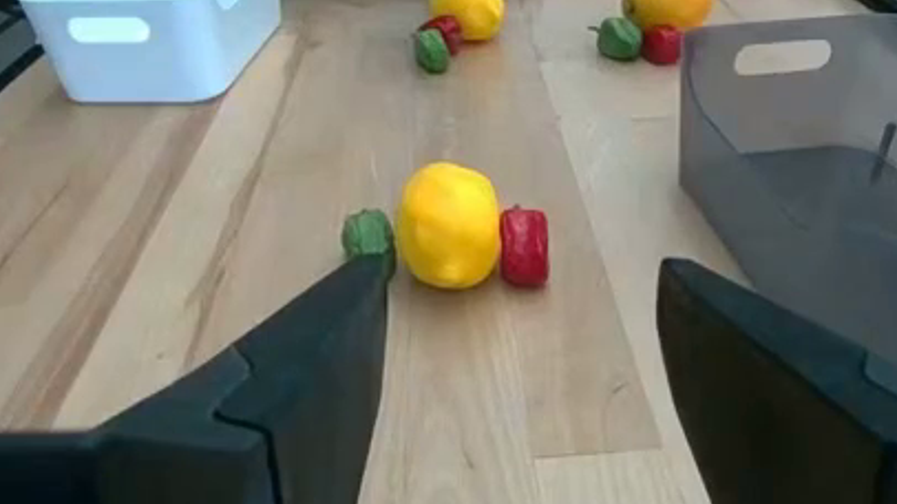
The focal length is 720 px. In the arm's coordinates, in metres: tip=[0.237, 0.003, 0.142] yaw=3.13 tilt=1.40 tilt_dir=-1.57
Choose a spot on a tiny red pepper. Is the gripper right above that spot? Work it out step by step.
Tiny red pepper: at (522, 222)
Where the gripper would land: below the picture
Error right in the picture: about 0.011 m
Error up in the picture: about 0.193 m
Picture right, in the arm's axes = (cos(yaw), sin(yaw)) = (cos(3.13), sin(3.13)) = (-1.000, 0.012)
Picture up, in the arm's axes = (-sin(yaw), cos(yaw)) = (-0.012, -1.000)
Move = error right * picture right + error up * picture up = 0.011 * (-1.000, 0.012) + 0.193 * (-0.012, -1.000) = (-0.013, -0.193) m
Target = tip + move = (0.237, 0.003) + (-0.013, -0.193) = (0.224, -0.190) m
Length of the move = sqrt((-0.013)^2 + (-0.193)^2) = 0.193 m
Lined up (within 0.02 m)? 0.193 >= 0.02, so no
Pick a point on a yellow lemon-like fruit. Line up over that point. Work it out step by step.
Yellow lemon-like fruit: at (447, 213)
Where the gripper would land: below the picture
Error right in the picture: about -0.022 m
Error up in the picture: about 0.177 m
Picture right, in the arm's axes = (cos(yaw), sin(yaw)) = (cos(3.13), sin(3.13)) = (-1.000, 0.012)
Picture up, in the arm's axes = (-sin(yaw), cos(yaw)) = (-0.012, -1.000)
Move = error right * picture right + error up * picture up = -0.022 * (-1.000, 0.012) + 0.177 * (-0.012, -1.000) = (0.020, -0.177) m
Target = tip + move = (0.237, 0.003) + (0.020, -0.177) = (0.257, -0.174) m
Length of the move = sqrt(0.020^2 + (-0.177)^2) = 0.178 m
Lined up before the move (within 0.02 m)? 0.178 >= 0.02, so no
